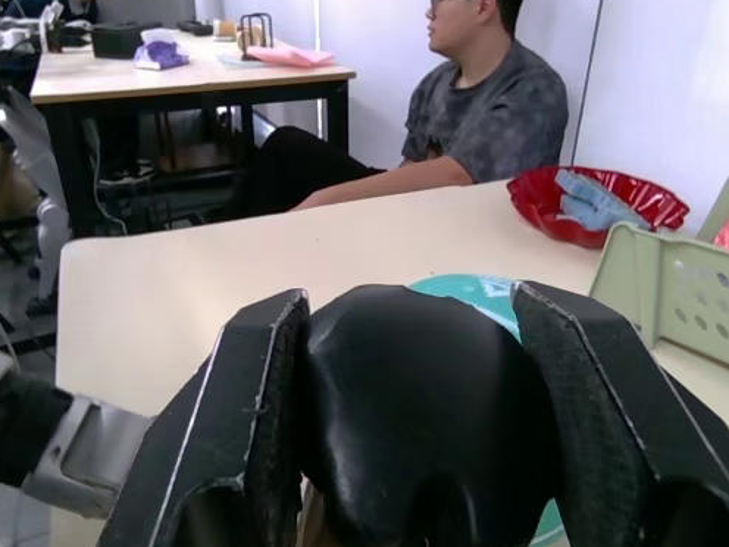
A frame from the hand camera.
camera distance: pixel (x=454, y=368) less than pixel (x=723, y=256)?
Yes.
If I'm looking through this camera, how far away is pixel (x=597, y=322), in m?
0.074
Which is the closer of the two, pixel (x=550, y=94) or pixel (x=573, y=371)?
pixel (x=573, y=371)
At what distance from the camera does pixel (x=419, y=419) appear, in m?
0.072
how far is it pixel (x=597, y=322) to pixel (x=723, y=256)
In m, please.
0.491
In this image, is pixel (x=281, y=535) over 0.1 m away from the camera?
No.
